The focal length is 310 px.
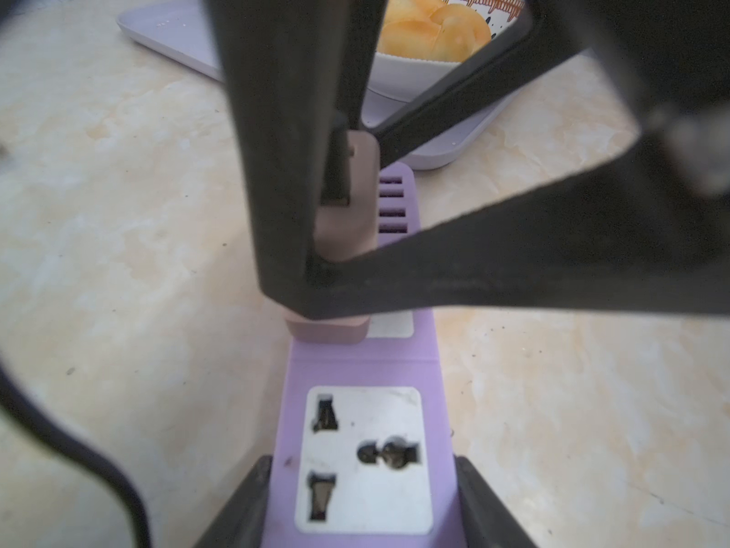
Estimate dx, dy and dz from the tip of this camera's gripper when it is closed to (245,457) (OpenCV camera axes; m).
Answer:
(-0.034, 0.005, 0.004)

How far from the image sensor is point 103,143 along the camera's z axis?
185 millimetres

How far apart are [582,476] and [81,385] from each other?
18.0 centimetres

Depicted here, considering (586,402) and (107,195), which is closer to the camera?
(586,402)

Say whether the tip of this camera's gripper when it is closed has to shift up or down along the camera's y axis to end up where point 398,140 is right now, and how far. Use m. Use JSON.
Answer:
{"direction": "up", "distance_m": 0.090}

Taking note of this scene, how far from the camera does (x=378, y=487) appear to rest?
0.072 meters

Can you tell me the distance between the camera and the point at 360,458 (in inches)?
2.97

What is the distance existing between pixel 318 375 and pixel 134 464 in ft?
0.225

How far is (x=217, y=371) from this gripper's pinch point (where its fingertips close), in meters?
0.057

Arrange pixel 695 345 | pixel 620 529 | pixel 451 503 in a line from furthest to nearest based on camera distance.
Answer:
1. pixel 695 345
2. pixel 620 529
3. pixel 451 503

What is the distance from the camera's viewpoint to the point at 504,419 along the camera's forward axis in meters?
0.116

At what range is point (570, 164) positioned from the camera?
0.219 meters

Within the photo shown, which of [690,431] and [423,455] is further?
[690,431]

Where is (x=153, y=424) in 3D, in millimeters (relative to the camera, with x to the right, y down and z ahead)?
(-73, 49, 100)

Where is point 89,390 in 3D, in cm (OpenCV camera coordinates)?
(-10.0, 4.0, 10.4)

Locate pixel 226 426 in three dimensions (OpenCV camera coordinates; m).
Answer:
(-0.049, 0.050, 0.103)

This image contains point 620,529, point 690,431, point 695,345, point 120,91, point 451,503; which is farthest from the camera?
point 120,91

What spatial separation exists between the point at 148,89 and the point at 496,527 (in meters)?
0.312

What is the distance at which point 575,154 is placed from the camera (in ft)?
0.744

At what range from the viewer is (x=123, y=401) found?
0.339 ft

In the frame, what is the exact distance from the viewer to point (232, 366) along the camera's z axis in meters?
0.115

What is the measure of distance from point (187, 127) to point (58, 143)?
0.076 meters

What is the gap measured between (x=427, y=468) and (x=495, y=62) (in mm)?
94

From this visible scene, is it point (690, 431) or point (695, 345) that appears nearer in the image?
point (690, 431)

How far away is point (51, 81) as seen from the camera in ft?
0.729

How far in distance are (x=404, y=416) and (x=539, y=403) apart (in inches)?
2.74

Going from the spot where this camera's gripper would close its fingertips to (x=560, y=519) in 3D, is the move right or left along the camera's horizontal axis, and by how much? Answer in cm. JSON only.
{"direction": "right", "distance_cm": 6.7}
